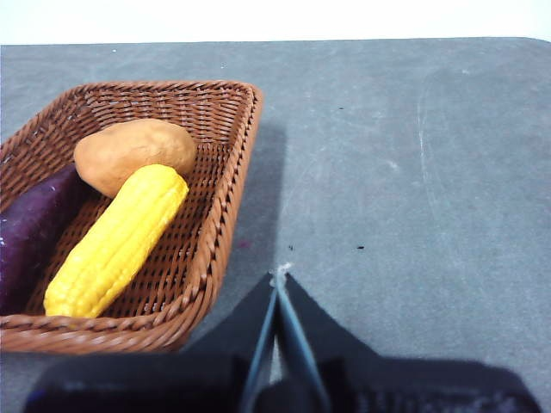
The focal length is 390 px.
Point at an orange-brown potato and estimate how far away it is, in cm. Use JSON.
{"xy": [133, 155], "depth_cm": 28.6}
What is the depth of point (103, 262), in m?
0.220
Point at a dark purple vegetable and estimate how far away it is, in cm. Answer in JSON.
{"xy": [30, 232], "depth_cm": 24.2}
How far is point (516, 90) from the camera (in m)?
0.499
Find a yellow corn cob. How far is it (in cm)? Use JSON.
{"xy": [120, 237], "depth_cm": 23.4}
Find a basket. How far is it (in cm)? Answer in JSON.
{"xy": [219, 215], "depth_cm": 22.8}
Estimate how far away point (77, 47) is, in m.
0.680
